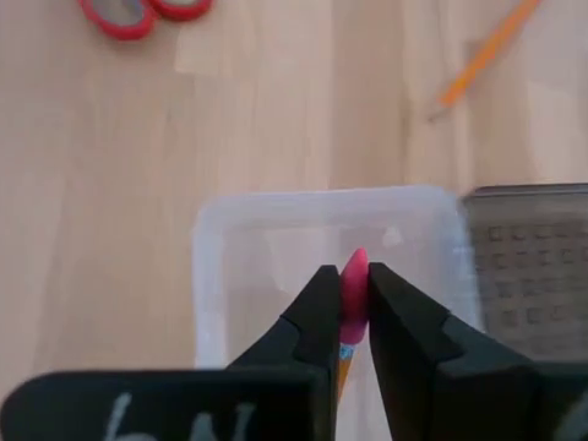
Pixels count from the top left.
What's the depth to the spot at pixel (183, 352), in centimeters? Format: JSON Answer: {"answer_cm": 20.3}
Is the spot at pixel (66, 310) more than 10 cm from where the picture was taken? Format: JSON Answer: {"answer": true}
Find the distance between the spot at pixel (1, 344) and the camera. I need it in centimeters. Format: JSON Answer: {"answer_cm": 19.3}
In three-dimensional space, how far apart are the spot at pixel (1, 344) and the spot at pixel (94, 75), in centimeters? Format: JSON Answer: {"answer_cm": 14.9}
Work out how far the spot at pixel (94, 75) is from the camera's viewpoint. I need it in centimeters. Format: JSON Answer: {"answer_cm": 23.0}
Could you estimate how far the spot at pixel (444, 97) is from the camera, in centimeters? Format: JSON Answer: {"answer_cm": 25.9}
